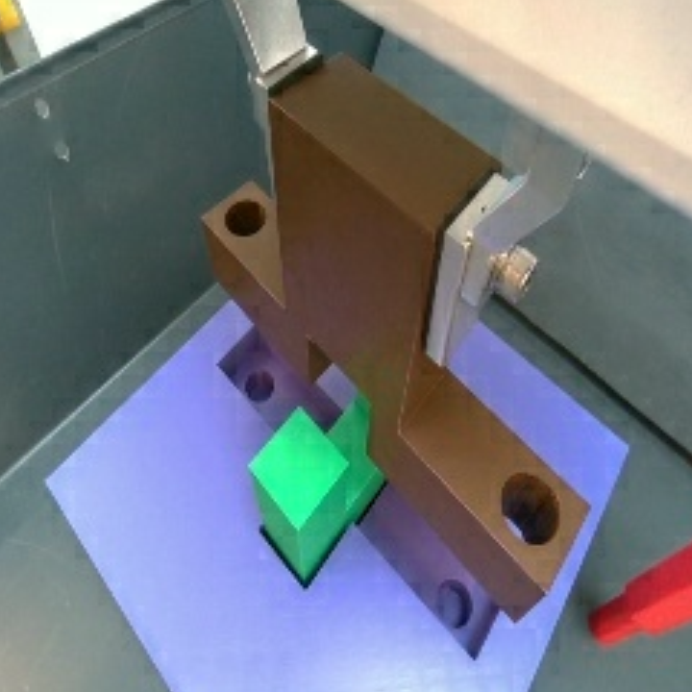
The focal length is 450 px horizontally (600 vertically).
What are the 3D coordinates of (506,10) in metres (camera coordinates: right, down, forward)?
(0.024, -0.038, 0.068)

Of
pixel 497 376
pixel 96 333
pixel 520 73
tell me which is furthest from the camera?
pixel 96 333

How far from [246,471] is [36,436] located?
0.162 metres

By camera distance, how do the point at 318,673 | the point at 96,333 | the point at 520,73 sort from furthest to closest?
the point at 96,333
the point at 318,673
the point at 520,73

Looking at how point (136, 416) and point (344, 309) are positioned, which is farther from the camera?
point (136, 416)

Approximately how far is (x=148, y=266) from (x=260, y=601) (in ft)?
0.658

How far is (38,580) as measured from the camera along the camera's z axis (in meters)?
0.260

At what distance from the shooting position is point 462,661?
205mm

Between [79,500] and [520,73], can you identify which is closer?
[520,73]

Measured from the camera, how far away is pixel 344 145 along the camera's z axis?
0.120m

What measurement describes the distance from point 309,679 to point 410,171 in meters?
0.171

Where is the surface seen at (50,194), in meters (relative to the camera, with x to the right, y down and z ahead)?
(-0.175, -0.067, 0.263)

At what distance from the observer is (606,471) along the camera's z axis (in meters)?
0.250

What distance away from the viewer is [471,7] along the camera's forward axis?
0.072 m

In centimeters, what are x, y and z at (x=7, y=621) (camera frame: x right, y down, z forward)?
(-19.2, 11.7, 25.0)

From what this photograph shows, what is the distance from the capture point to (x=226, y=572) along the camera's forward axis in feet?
0.713

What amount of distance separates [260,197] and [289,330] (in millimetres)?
58

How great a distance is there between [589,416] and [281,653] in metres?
0.199

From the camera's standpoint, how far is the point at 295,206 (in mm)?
143

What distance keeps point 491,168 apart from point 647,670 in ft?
0.859

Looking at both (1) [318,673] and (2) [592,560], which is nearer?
(1) [318,673]

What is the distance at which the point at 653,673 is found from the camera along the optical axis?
0.256 metres

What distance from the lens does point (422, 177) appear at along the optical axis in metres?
0.114
